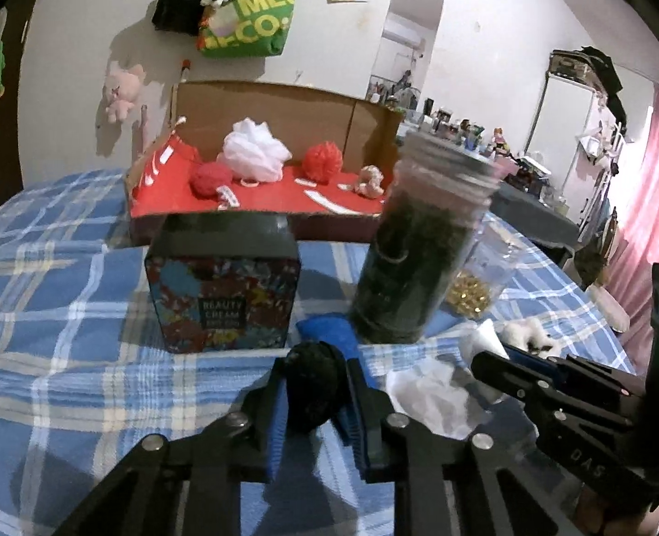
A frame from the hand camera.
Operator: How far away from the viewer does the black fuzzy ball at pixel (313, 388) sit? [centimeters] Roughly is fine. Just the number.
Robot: 10
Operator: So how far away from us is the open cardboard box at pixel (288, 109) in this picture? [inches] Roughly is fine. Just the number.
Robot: 16
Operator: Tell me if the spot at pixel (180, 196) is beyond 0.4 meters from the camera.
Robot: nope
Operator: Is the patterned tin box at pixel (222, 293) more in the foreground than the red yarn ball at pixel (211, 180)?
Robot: yep
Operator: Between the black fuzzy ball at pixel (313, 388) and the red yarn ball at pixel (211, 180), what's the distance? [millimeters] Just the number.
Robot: 263
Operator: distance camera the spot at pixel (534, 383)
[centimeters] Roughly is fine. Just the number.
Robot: 11
